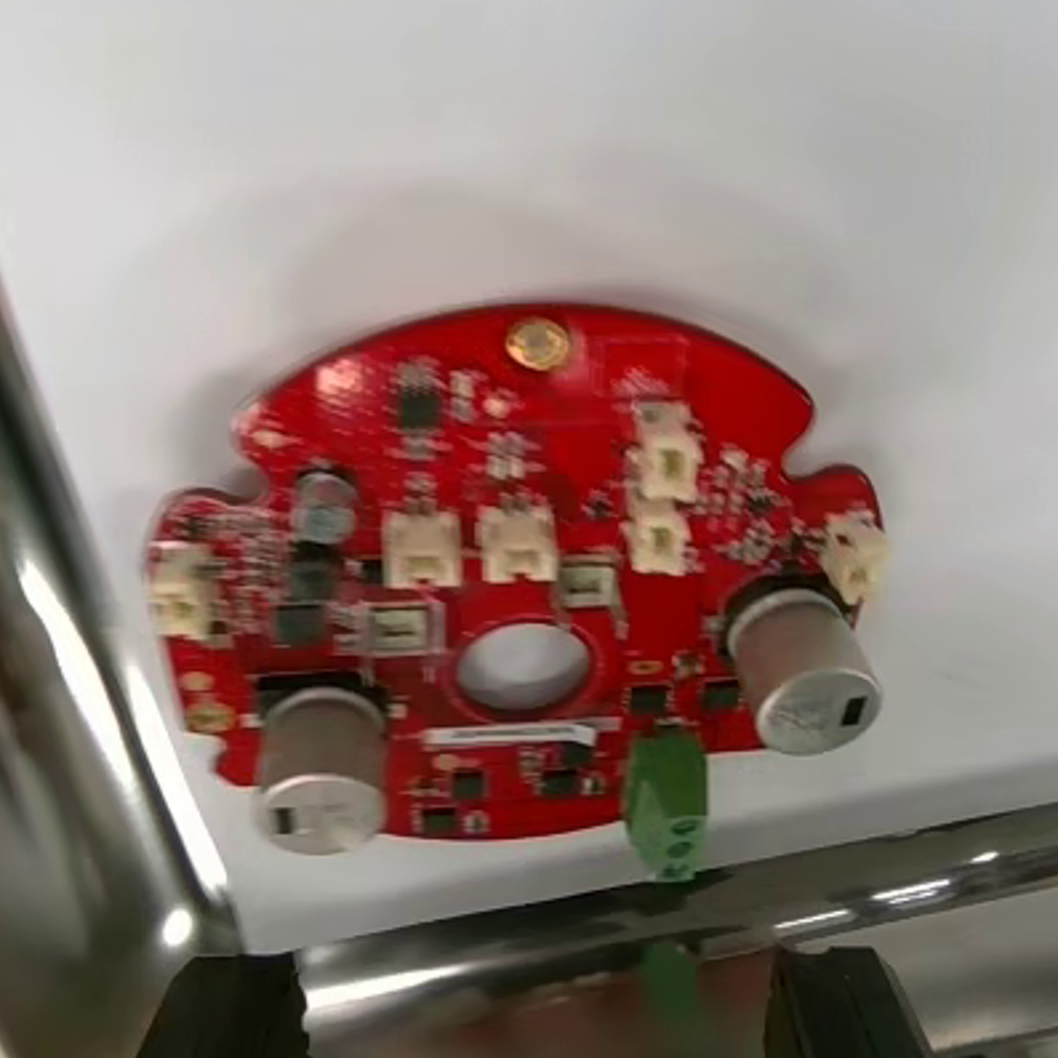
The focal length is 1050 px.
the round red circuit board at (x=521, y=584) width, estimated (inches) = 3.6
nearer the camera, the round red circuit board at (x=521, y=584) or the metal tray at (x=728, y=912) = round red circuit board
